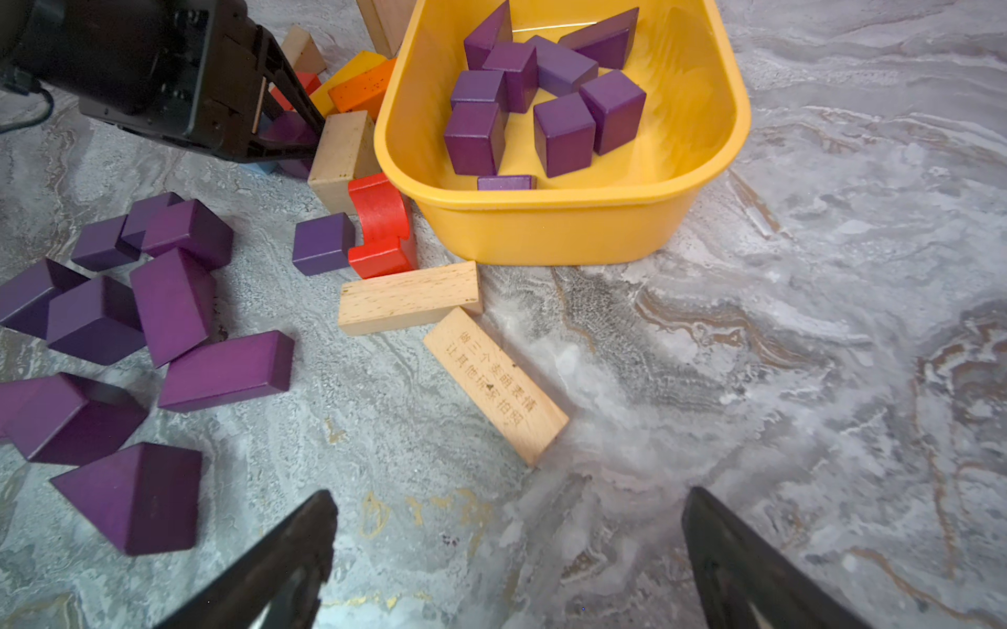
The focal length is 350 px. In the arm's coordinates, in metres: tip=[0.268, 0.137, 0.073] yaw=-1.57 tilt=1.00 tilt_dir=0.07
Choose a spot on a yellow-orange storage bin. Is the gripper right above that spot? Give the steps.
Yellow-orange storage bin: at (603, 215)
Going straight down, the gripper lands at: (521, 517)
Gap right in the image: about 0.040 m
Gap up in the image: about 0.102 m
Image right, in the arm's axes = (cos(yaw), sin(yaw)) = (cos(-1.57), sin(-1.57)) = (0.001, -1.000)
Image up, in the arm's axes = (-sin(yaw), cos(yaw)) = (1.000, 0.001)
Move = gap right * image right + gap up * image up = 0.040 * (0.001, -1.000) + 0.102 * (1.000, 0.001) = (0.102, -0.040) m
Goal = tip + move = (0.268, 0.137) + (0.102, -0.040) = (0.370, 0.097) m
Distance to move = sqrt(0.102^2 + (-0.040)^2) = 0.110 m
Lined up (within 0.02 m)? 0.110 >= 0.02, so no
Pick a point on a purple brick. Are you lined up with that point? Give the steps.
Purple brick: at (134, 492)
Going straight down, the gripper lands at: (521, 517)
Gap right in the image: about -0.154 m
Gap up in the image: about 0.007 m
Image right, in the arm's axes = (cos(yaw), sin(yaw)) = (cos(-1.57), sin(-1.57)) = (0.001, -1.000)
Image up, in the arm's axes = (-sin(yaw), cos(yaw)) = (1.000, 0.001)
Move = gap right * image right + gap up * image up = -0.154 * (0.001, -1.000) + 0.007 * (1.000, 0.001) = (0.007, 0.154) m
Goal = tip + move = (0.268, 0.137) + (0.007, 0.154) = (0.275, 0.291) m
Distance to move = sqrt(0.007^2 + 0.154^2) = 0.154 m
Lined up (within 0.02 m)? 0.154 >= 0.02, so no
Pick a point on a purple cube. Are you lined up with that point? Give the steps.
Purple cube: at (564, 123)
Going straight down, the gripper lands at: (521, 517)
Gap right in the image: about 0.031 m
Gap up in the image: about 0.182 m
Image right, in the arm's axes = (cos(yaw), sin(yaw)) = (cos(-1.57), sin(-1.57)) = (0.001, -1.000)
Image up, in the arm's axes = (-sin(yaw), cos(yaw)) = (1.000, 0.001)
Move = gap right * image right + gap up * image up = 0.031 * (0.001, -1.000) + 0.182 * (1.000, 0.001) = (0.182, -0.031) m
Goal = tip + move = (0.268, 0.137) + (0.182, -0.031) = (0.450, 0.106) m
Distance to move = sqrt(0.182^2 + (-0.031)^2) = 0.185 m
Lined up (within 0.02 m)? 0.185 >= 0.02, so no
